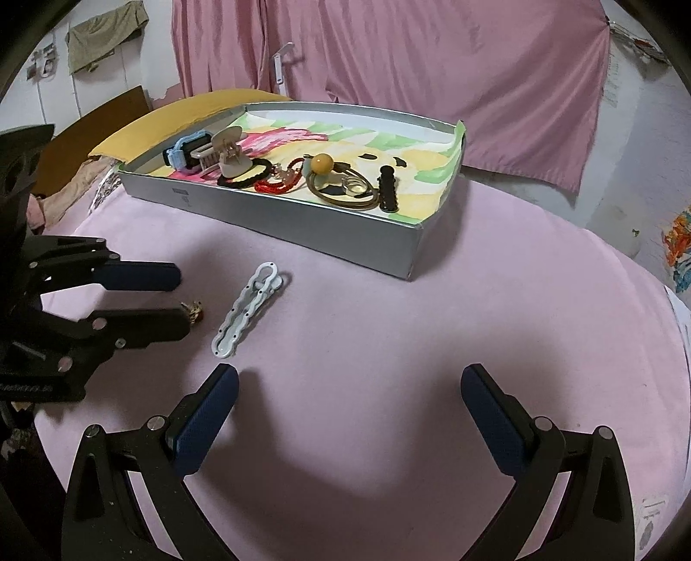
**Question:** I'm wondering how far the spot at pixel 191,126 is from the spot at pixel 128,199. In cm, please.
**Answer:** 14.5 centimetres

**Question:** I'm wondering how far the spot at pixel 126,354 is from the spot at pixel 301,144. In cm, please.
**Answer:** 26.9 centimetres

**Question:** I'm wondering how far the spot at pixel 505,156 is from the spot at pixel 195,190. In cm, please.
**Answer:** 128.8 centimetres

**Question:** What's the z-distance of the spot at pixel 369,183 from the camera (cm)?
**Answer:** 19.9 centimetres

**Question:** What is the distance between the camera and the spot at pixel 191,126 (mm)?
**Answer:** 283 millimetres

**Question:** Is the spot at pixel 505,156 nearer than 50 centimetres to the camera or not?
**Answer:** no

